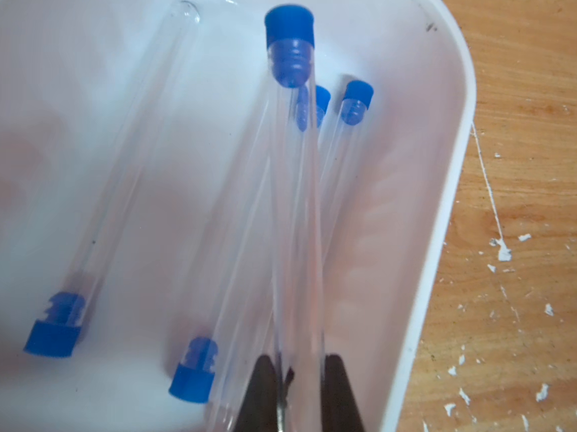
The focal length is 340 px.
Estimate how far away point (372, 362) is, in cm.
13.4
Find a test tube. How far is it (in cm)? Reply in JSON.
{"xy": [54, 336], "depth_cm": 12.2}
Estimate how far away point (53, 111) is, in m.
0.140
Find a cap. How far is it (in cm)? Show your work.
Location: (191, 384)
Endpoints: (178, 363), (214, 375)
Size in pixels = √((214 − 178)² + (375 − 363)²) = 38 px
Actual size ≈ 1.6 cm
Depth = focal length × actual size / size in pixels = 340 × 1.6 / 38 = 14.3 cm
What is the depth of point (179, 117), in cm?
16.7
